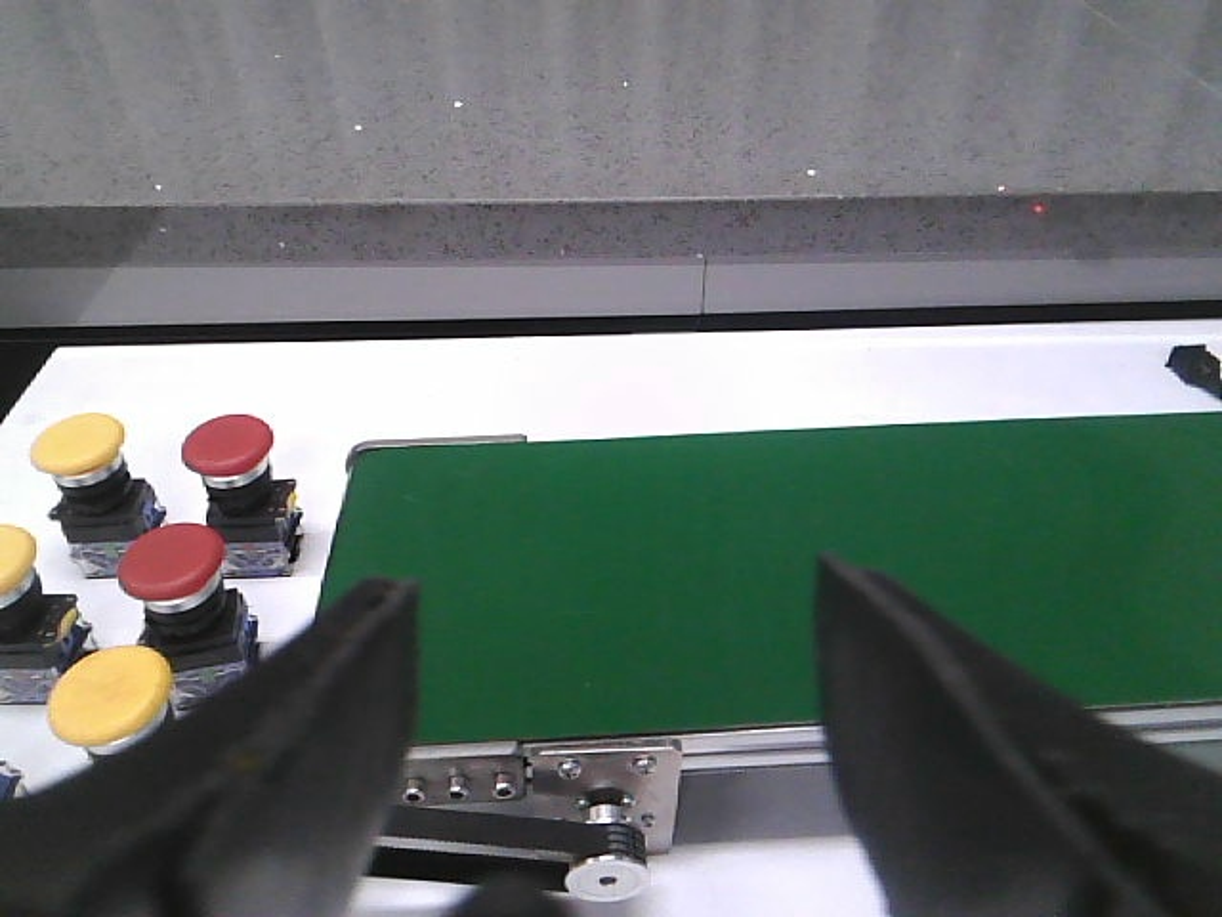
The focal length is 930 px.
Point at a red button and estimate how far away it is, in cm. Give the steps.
Position in the image: (231, 444)
Edge pixels: (184, 446), (270, 446)
Size in the image = 270 - 184 = 86 px
Real size ≈ 3.6 cm
Depth = focal length × real size / size in the image = 930 × 3.6 / 86 = 38.9 cm
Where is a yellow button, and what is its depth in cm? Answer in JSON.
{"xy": [83, 444], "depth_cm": 41.1}
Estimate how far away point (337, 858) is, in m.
0.088
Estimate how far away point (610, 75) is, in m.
0.712
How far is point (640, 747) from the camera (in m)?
0.304
